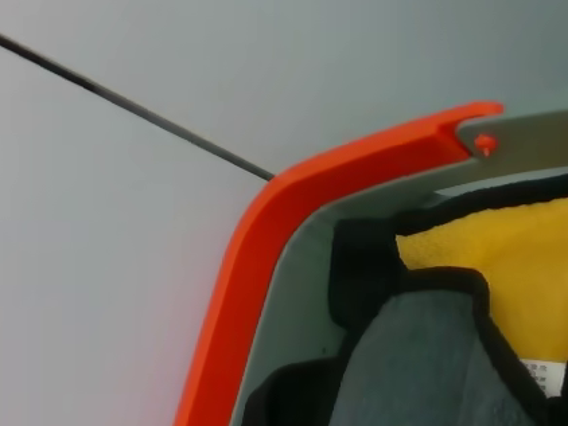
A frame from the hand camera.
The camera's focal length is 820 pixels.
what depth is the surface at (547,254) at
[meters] 0.315
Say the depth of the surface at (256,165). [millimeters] 358
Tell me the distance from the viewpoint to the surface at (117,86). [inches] 12.8
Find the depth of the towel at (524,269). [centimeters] 31.8
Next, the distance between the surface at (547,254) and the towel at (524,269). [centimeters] 1.0
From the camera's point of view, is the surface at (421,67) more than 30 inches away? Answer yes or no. no
